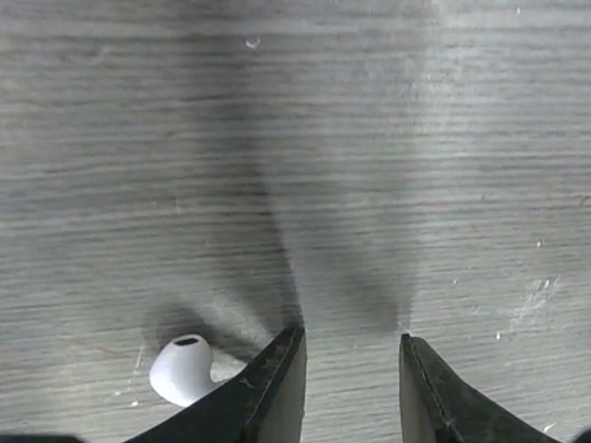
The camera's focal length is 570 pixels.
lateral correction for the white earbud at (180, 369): left
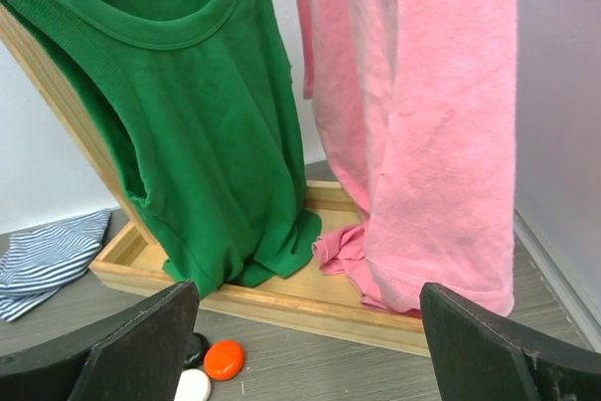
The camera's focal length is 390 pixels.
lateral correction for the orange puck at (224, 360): left
